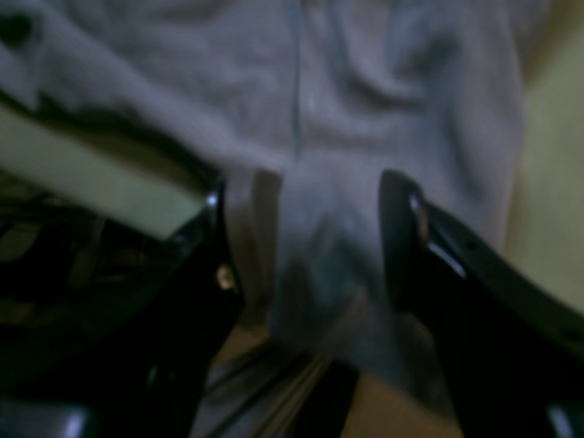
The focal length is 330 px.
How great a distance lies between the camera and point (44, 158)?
22.7 centimetres

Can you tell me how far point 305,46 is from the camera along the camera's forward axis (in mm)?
180

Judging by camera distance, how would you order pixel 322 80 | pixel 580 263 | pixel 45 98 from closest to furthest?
pixel 580 263 < pixel 322 80 < pixel 45 98

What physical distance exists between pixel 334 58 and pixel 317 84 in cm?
1.5

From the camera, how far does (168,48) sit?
0.207 m

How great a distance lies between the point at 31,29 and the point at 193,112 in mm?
130

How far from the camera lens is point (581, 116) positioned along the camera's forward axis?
5.29 inches

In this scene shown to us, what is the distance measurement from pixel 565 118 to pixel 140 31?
23.8 centimetres

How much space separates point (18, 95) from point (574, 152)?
320 millimetres

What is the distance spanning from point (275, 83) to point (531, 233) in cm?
14.7

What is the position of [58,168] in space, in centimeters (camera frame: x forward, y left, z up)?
(22.3, 14.4, 3.1)

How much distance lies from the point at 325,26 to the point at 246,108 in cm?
6.1

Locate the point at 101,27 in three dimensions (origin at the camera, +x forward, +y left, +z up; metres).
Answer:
(0.224, 0.120, 0.121)

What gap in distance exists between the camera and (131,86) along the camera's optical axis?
19.1cm

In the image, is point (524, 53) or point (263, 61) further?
point (263, 61)

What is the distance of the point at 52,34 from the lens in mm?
210

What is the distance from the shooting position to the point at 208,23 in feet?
0.662

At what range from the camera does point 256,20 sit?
193 millimetres

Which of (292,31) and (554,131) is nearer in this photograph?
(554,131)

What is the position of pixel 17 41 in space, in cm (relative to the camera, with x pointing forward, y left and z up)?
(23.6, 17.9, 11.7)

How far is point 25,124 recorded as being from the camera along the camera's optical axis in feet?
0.771

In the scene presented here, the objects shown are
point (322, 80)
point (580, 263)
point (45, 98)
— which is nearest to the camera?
point (580, 263)
